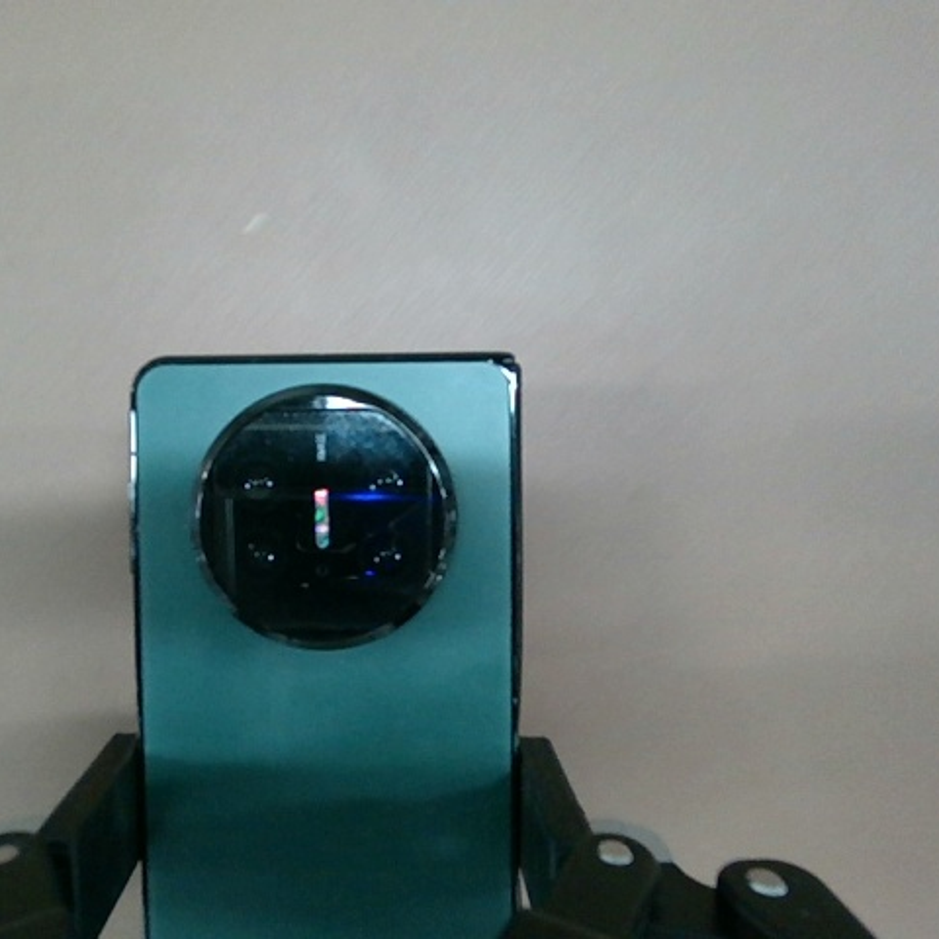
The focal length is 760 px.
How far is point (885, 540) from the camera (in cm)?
20.6
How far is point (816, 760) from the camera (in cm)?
21.1
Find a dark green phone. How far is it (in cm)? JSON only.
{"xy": [325, 503], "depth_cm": 12.9}
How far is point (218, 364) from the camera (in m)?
0.13
